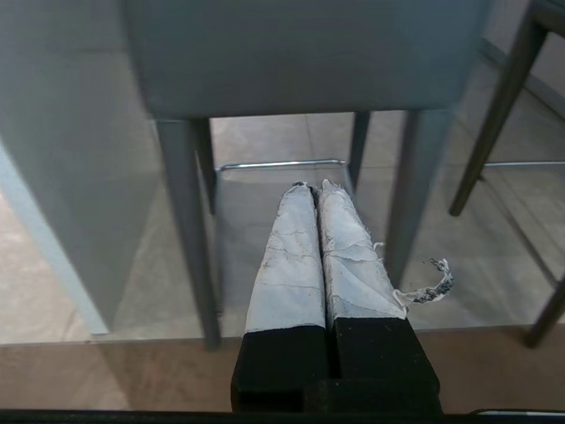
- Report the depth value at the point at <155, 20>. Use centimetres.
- 37.1 centimetres
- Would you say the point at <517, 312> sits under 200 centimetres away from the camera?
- yes
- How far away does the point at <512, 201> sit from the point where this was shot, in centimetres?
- 118.6 centimetres
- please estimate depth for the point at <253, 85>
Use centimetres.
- 42.8 centimetres
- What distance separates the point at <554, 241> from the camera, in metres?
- 1.059 metres
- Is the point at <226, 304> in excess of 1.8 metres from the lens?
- no
